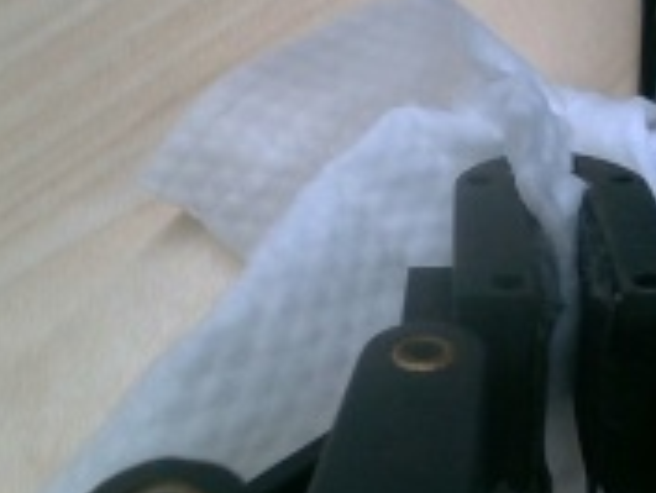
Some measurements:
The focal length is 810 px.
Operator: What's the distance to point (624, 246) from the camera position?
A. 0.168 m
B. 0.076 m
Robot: B. 0.076 m
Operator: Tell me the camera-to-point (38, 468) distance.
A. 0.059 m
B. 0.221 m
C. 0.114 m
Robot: C. 0.114 m
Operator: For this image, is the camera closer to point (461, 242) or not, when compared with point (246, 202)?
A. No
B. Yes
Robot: B. Yes
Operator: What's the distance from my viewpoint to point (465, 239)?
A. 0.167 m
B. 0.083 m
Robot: B. 0.083 m
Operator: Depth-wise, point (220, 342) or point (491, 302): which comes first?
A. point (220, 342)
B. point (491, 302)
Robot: B. point (491, 302)
